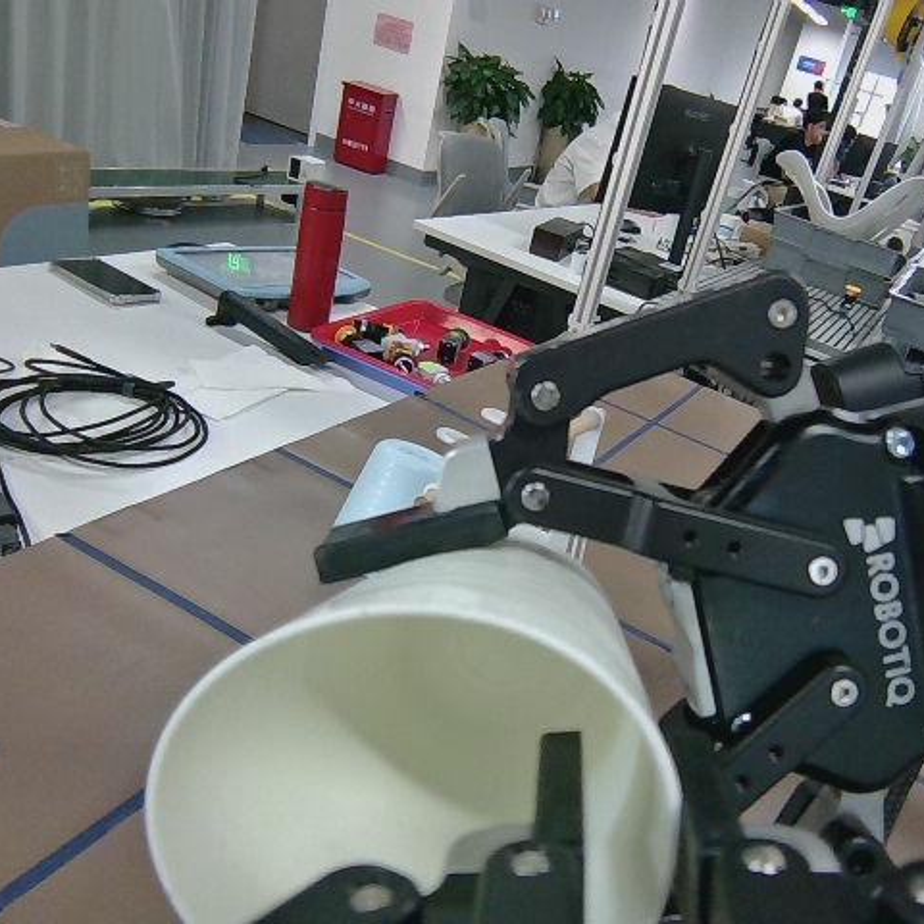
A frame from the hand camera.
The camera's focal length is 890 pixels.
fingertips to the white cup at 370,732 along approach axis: 48 millimeters.
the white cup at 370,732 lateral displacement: Left: 60 millimeters.
